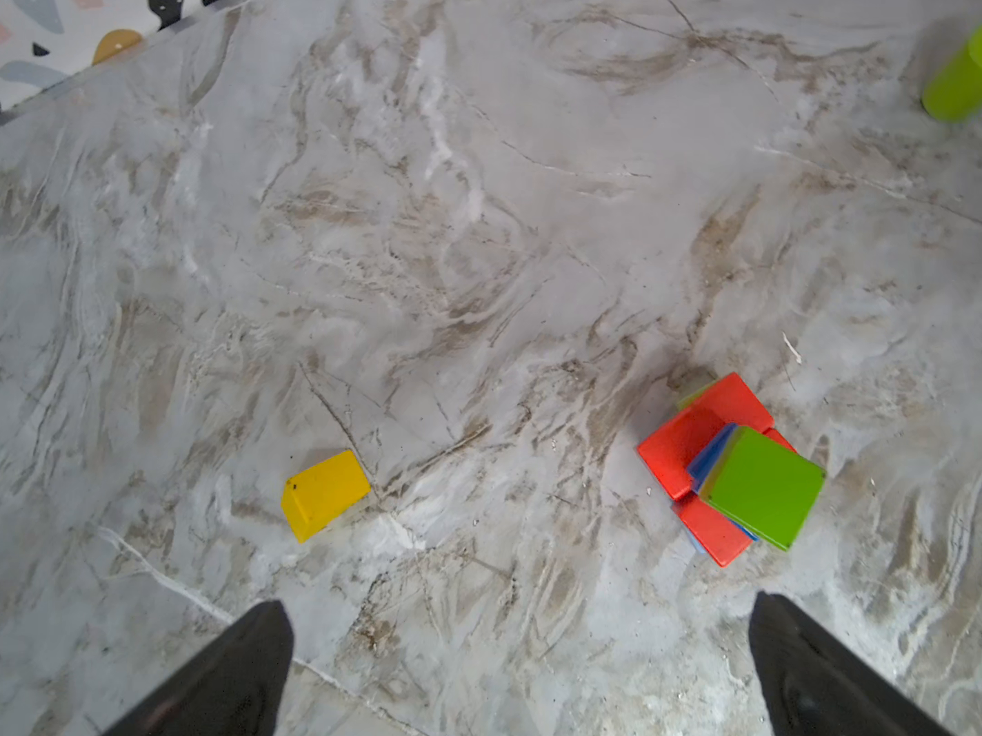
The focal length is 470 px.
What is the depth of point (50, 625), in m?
0.322
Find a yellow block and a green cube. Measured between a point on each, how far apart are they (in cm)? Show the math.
Yellow block: pixel (327, 488), depth ≈ 28.2 cm
Green cube: pixel (764, 485), depth ≈ 15.8 cm
Gap across the image ≈ 20.3 cm
Depth gap = 28.2 - 15.8 = 12.4 cm
Total distance = √(gap across the image² + depth gap²) = √(20.3² + 12.4²) = 23.8 cm
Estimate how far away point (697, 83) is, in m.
0.298
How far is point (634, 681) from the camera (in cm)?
25.4
